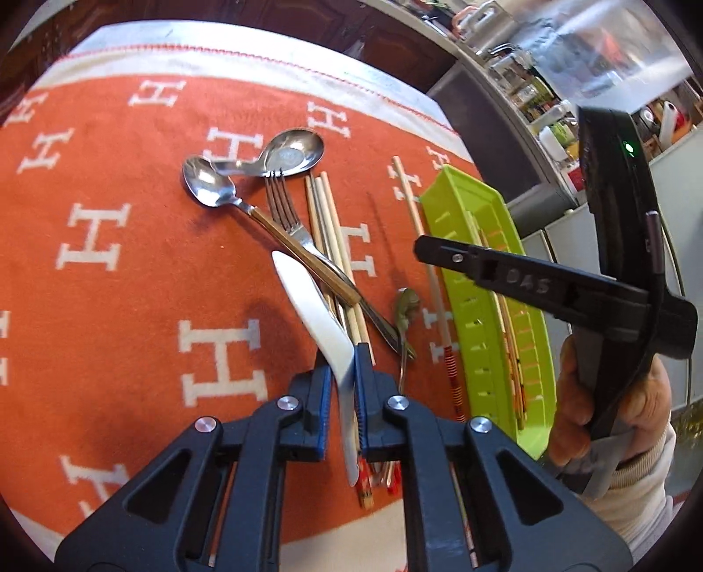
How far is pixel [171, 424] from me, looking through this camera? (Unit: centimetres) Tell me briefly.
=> Around 9.4 cm.
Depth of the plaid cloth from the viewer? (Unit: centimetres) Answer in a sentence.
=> No plaid cloth in view, so I can't say.
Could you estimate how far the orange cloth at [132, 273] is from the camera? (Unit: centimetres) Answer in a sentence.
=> The depth is 10.8 cm.
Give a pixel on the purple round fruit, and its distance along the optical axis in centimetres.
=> I don't see a purple round fruit.
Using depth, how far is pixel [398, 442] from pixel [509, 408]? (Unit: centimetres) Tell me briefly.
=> Approximately 14.4 cm.
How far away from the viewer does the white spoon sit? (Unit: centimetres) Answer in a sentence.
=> It's 10.5 cm away.
